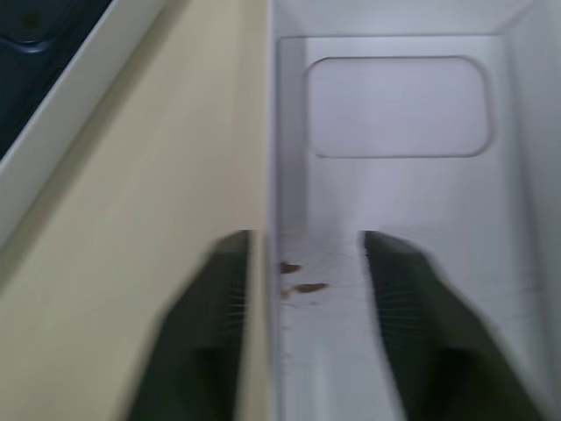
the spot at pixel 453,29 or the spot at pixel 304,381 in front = spot at pixel 304,381
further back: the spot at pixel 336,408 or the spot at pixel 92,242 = spot at pixel 92,242
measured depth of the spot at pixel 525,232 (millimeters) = 120
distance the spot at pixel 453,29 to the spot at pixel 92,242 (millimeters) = 165
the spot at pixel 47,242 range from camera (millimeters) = 130
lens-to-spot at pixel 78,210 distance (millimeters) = 132
